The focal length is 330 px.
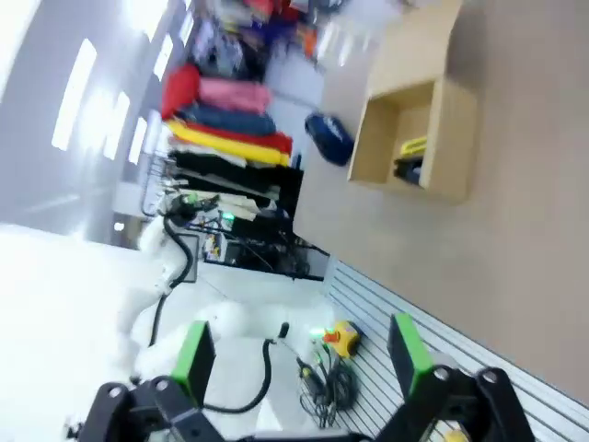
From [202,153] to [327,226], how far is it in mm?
1284

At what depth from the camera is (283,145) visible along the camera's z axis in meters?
2.071

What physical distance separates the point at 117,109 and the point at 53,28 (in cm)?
257.2

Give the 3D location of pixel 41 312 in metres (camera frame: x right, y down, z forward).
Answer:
(-1.361, 0.453, 1.389)

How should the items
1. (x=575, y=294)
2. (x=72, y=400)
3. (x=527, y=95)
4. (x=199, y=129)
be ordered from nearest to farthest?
(x=575, y=294), (x=527, y=95), (x=72, y=400), (x=199, y=129)

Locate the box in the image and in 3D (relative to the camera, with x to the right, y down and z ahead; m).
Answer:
(416, 128), at (0.243, -0.200, 0.618)

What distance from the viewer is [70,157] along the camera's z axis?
304.5 cm

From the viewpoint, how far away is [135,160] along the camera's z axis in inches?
249.99

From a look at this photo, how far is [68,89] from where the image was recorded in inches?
97.15

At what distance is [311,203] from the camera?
104.6 cm

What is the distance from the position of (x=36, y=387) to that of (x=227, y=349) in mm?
1098

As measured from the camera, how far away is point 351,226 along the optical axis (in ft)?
2.630

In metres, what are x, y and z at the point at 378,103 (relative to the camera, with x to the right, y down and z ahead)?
(0.176, -0.261, 0.652)

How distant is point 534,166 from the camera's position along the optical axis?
1.185 ft

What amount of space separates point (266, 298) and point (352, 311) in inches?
17.93

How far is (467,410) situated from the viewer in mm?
86

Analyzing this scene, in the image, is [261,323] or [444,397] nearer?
[444,397]

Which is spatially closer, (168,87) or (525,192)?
(525,192)
